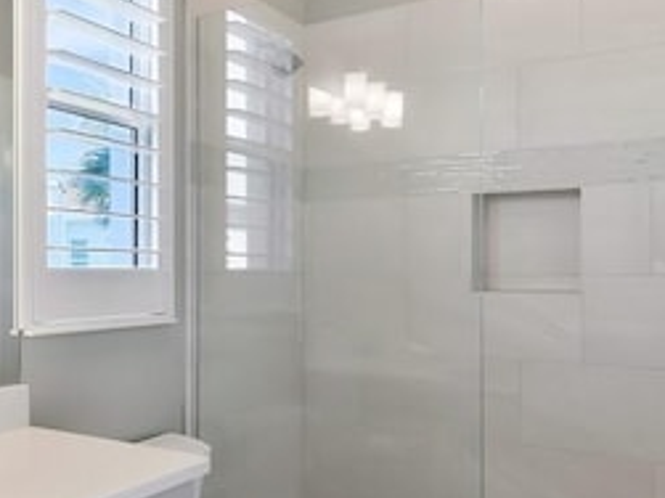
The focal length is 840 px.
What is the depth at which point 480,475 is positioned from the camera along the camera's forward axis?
8.15ft

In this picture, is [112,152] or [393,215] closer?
[112,152]

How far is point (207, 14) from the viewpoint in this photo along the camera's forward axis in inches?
102

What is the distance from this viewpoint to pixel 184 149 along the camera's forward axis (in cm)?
249

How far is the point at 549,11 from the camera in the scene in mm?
2759

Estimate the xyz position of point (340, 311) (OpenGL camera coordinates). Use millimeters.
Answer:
(11, -199, -2697)

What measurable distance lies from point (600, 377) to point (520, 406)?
0.80ft

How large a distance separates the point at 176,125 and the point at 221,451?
999 mm

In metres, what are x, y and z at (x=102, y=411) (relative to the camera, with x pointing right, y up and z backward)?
(-0.61, -0.43, -2.14)

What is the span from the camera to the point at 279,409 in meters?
2.72

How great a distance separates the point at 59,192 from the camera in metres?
1.98

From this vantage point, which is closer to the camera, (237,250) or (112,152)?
(112,152)

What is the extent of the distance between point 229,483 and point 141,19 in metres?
1.39

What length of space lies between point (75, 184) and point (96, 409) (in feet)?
1.95

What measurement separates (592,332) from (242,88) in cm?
127

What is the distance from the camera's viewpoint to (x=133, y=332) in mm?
2277

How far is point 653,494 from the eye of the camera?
8.44ft

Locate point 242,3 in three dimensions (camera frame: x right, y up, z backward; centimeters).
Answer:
(-30, 79, -275)

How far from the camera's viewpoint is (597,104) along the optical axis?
2.67 metres

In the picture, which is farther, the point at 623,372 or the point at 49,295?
the point at 623,372

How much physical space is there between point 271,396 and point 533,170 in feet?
3.47
